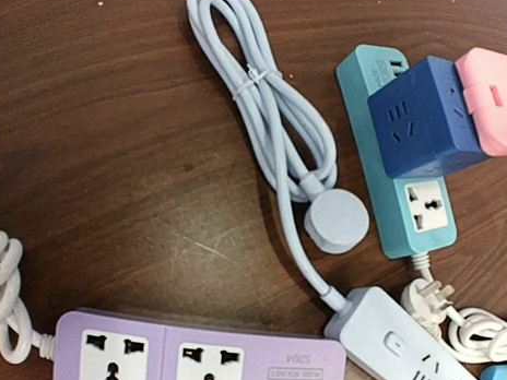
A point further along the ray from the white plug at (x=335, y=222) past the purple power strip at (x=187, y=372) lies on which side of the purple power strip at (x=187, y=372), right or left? left
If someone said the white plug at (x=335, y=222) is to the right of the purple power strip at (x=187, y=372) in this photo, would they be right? yes
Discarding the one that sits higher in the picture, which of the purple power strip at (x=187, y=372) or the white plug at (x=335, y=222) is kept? the purple power strip
